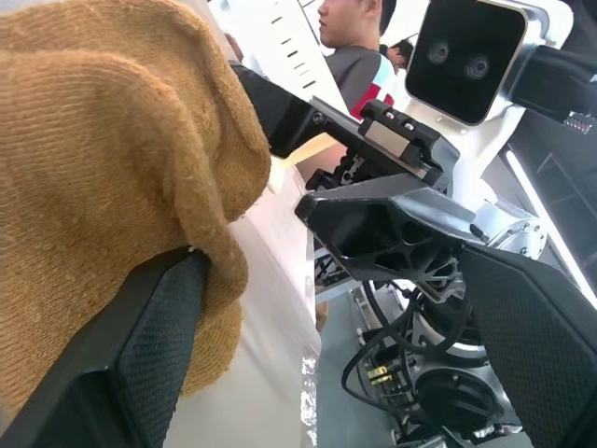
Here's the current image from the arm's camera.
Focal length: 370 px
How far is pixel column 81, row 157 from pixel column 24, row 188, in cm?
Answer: 1.3 centimetres
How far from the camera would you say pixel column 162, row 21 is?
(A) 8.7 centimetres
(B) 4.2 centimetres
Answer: A
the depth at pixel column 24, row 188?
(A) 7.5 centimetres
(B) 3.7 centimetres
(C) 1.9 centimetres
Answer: A
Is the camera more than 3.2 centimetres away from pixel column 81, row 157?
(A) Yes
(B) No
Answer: A
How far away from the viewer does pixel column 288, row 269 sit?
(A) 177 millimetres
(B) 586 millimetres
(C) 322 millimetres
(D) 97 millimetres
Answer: C
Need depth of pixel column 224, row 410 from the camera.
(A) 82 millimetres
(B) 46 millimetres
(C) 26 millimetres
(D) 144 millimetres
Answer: D
